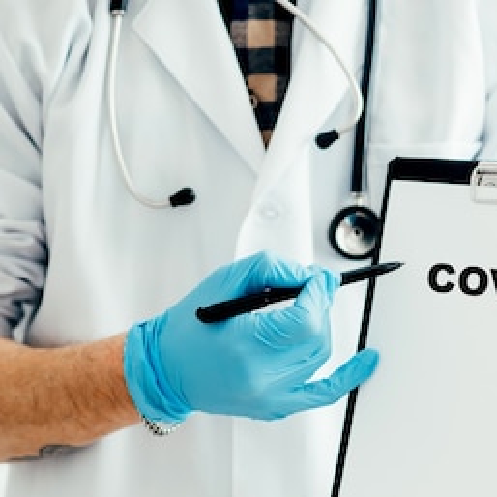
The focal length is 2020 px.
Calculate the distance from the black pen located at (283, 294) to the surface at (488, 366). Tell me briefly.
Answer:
Just about 0.14 metres.
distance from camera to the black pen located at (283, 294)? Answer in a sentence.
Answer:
That's 1.29 metres.
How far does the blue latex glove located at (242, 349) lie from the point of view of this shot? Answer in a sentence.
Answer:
I'd estimate 1.29 metres.
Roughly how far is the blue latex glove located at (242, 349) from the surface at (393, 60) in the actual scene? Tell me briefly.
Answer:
Around 0.27 metres.
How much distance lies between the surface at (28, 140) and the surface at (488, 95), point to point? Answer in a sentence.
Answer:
It's about 0.34 metres.
